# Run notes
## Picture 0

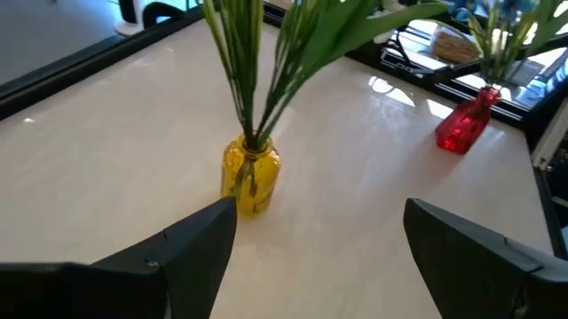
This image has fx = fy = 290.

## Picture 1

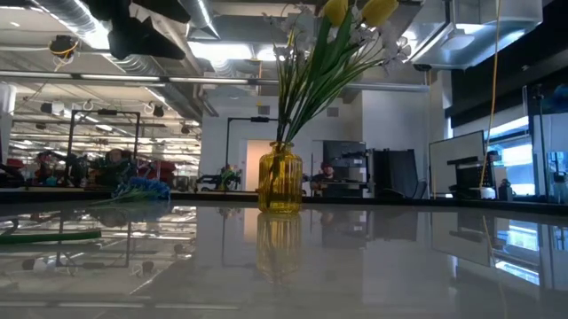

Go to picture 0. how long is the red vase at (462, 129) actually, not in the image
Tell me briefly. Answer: Probably 12.7 cm.
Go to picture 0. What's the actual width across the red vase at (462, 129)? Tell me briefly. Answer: Probably around 5.8 cm.
